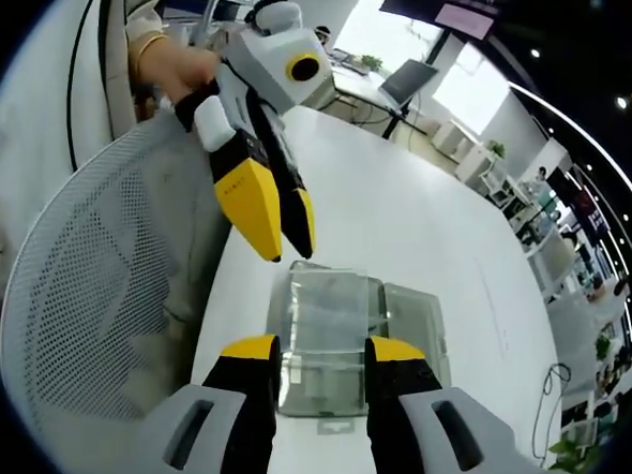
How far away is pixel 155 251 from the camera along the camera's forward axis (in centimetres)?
18.7

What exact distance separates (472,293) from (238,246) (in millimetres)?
474

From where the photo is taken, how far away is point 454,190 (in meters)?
0.736

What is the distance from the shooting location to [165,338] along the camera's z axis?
0.582ft

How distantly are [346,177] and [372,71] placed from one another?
3.094 metres

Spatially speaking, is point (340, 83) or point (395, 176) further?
point (340, 83)

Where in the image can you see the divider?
(322, 301)

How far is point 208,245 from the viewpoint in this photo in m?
0.276

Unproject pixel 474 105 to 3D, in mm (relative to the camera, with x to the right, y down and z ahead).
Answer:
(3399, -2863, 3396)

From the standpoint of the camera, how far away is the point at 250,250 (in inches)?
11.14

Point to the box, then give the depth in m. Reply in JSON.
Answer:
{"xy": [408, 317], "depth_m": 0.270}

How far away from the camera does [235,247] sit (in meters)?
0.279

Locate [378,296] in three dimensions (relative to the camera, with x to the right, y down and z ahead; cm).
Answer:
(7.7, 7.3, 26.5)

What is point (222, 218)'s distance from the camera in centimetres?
30.2

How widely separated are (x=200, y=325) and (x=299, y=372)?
0.121 m

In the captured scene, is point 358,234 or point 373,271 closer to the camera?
point 373,271

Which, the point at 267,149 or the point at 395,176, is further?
the point at 395,176

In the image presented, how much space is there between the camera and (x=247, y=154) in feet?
0.307

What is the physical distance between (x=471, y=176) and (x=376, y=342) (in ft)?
12.756
